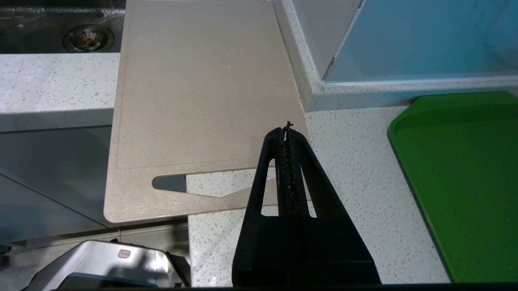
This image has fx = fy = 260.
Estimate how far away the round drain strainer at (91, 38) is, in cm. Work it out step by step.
Physical span: about 11.4 cm
Edge pixels: (63, 38), (113, 38)
Span in pixels = 113 - 63 = 50 px
Distance = focal length * physical span / span in pixels = 260 * 11.4 / 50 = 59.3 cm
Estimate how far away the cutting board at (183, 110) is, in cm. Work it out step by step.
Physical span: about 24.4 cm
Edge pixels: (114, 110), (301, 110)
Span in pixels = 301 - 114 = 187 px
Distance = focal length * physical span / span in pixels = 260 * 24.4 / 187 = 33.9 cm
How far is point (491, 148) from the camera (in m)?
0.390
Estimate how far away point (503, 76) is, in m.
0.414
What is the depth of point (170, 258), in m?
0.789
